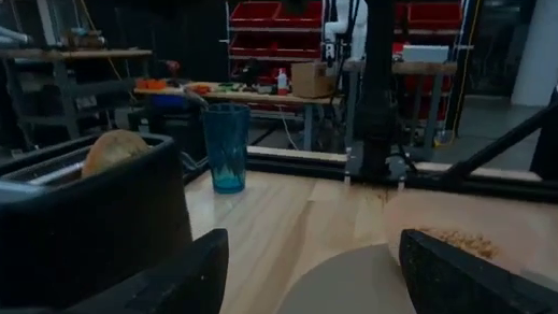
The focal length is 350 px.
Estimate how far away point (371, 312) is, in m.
0.374
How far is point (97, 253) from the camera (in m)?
0.309
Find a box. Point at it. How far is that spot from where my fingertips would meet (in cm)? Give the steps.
Where the fingertips would meet: pixel (320, 248), depth ≈ 11.0 cm
Box: pixel (313, 85), depth ≈ 266.3 cm
Ahead = object depth − fingertip depth = 266.3 − 11.0 = 255.3 cm
Right of the fingertips ≈ 18.2 cm
Down from the fingertips ≈ -79.7 cm
Total distance = √(ahead² + right² + down²) = √(255.3² + 18.2² + (-79.7)²) = 268.1 cm
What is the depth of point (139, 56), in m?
3.789
